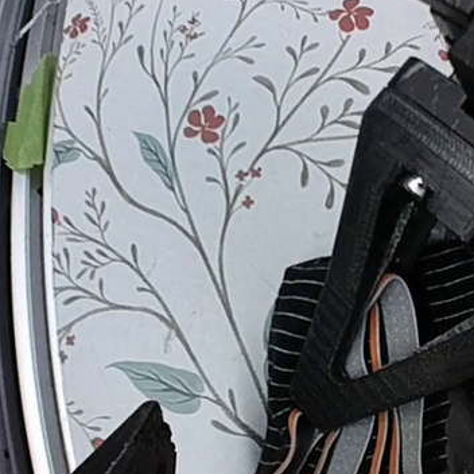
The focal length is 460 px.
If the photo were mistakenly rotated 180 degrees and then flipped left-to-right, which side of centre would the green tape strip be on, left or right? left
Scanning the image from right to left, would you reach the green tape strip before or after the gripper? after
